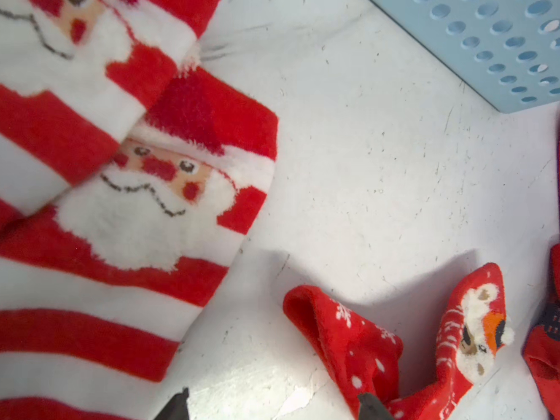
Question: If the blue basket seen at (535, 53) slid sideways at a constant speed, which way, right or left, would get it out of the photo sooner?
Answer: right

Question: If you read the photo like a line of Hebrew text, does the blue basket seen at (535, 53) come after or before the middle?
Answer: before

